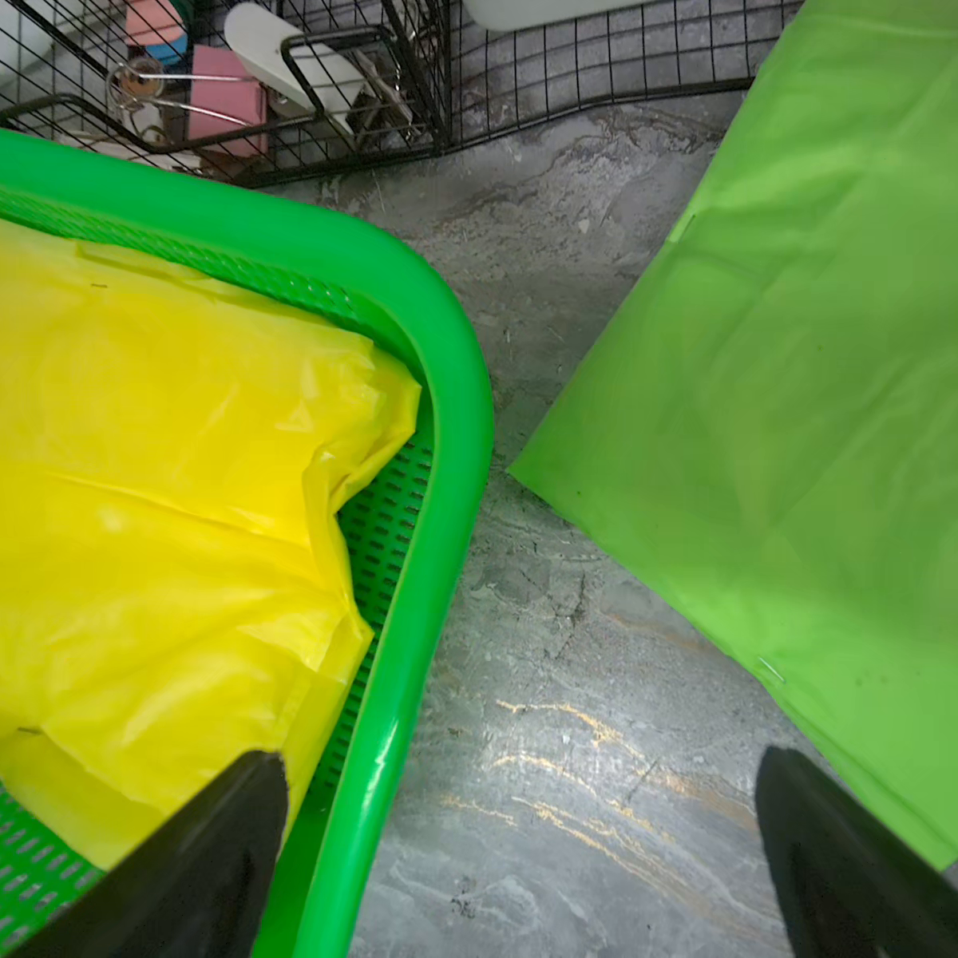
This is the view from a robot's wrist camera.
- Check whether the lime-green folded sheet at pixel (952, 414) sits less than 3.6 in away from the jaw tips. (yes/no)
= No.
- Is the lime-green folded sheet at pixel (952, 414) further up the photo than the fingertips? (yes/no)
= Yes.
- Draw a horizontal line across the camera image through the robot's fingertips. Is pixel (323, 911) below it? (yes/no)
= Yes.
